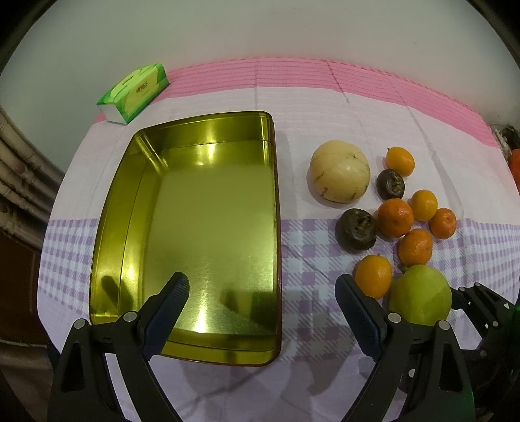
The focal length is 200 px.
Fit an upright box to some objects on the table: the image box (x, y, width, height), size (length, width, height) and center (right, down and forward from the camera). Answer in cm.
- orange fruit: [376, 198, 38, 40], [3.7, 3.3, 3.4], [13.6, 0.9, 17.2] cm
- dark brown fruit: [335, 208, 41, 43], [3.9, 3.8, 2.4], [9.1, 1.9, 17.6] cm
- pale yellow melon: [309, 140, 61, 63], [5.6, 5.5, 4.7], [7.8, -3.6, 18.9] cm

